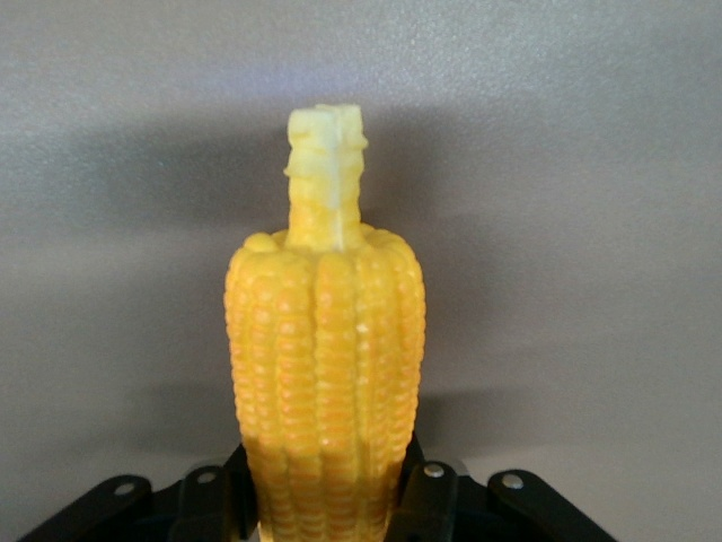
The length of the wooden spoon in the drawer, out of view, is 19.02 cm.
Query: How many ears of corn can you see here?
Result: There is one ear of corn.
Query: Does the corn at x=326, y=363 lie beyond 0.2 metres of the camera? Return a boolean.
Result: false
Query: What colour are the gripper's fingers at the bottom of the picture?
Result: The gripper's fingers are black.
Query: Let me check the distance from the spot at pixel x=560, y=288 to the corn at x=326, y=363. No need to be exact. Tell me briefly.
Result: That's roughly 0.08 metres.
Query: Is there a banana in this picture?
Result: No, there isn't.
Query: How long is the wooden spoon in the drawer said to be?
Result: 19.02 cm
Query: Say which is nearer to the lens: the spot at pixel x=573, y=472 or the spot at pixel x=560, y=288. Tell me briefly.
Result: The spot at pixel x=560, y=288 is closer to the camera.
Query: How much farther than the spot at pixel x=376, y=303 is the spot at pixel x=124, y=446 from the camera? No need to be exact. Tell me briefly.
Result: Around 0.06 metres deeper.
